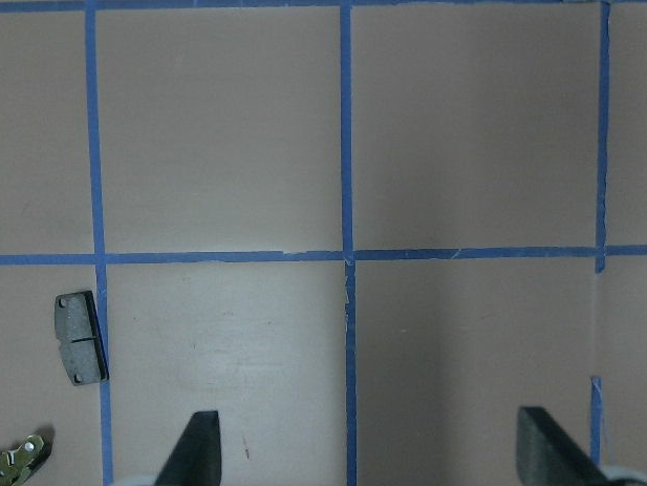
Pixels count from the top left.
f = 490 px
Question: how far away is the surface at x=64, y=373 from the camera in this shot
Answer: approximately 47.9 cm

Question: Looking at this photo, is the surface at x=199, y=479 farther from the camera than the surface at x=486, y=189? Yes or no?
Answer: no

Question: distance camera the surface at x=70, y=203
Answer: approximately 47.0 cm

